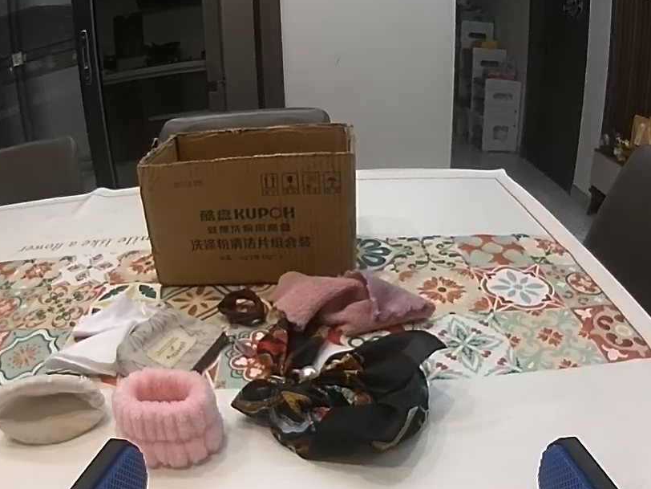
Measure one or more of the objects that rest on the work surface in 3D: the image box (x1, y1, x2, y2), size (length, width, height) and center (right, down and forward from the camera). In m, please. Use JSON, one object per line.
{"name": "black patterned scarf", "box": [232, 320, 445, 460], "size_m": [0.167, 0.112, 0.055], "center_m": [0.001, 0.107, 0.372]}

